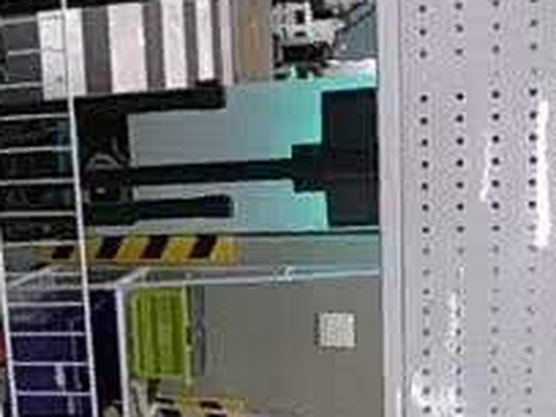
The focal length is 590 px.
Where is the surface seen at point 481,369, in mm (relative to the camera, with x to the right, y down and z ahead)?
(154, 123, 458)

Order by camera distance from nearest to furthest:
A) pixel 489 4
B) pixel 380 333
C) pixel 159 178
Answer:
pixel 489 4, pixel 159 178, pixel 380 333

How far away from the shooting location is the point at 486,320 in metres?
0.45

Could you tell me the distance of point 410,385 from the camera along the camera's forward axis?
0.46 m

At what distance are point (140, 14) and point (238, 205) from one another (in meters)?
1.02

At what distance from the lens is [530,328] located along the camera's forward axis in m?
0.45

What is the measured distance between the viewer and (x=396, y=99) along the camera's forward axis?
44.0cm

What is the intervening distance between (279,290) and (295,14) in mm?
4404

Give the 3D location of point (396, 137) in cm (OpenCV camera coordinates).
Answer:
(8.6, -5.2, 44.3)

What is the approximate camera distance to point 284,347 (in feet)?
7.23

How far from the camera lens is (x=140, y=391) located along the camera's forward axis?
196.8cm

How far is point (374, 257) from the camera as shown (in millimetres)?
2166

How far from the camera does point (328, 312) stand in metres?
2.17

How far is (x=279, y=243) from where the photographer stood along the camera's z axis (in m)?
2.19

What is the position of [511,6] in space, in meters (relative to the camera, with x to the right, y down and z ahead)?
(0.161, -0.140, 0.424)

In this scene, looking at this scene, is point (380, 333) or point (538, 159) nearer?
point (538, 159)

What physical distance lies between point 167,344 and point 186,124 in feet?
2.68

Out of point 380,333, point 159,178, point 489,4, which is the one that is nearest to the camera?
point 489,4

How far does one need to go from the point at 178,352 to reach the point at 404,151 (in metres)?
1.61

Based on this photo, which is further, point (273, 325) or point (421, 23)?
point (273, 325)

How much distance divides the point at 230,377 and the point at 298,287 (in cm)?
44.7

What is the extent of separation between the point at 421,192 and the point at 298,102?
5.699ft

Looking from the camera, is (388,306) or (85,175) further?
(85,175)
